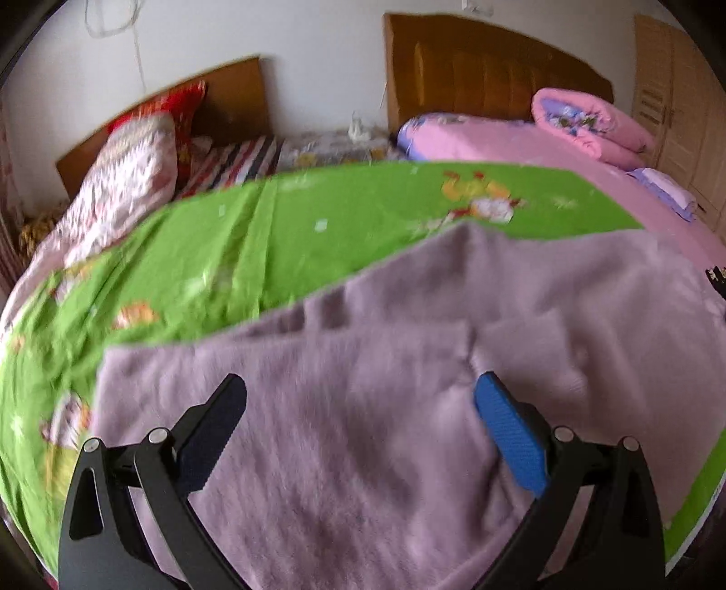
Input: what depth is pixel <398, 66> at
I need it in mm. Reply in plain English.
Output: 989 mm.
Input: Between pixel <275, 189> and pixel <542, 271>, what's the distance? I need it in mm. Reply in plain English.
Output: roughly 336 mm
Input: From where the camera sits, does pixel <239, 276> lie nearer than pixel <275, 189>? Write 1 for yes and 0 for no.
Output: 1
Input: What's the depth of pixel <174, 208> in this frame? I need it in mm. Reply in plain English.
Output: About 355 mm from the camera.
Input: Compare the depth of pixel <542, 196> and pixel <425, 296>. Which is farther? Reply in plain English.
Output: Pixel <542, 196>.
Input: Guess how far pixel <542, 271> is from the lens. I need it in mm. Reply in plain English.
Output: The camera is 206 mm from pixel <542, 271>.
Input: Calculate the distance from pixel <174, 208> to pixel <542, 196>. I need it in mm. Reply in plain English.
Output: 554 mm or so.
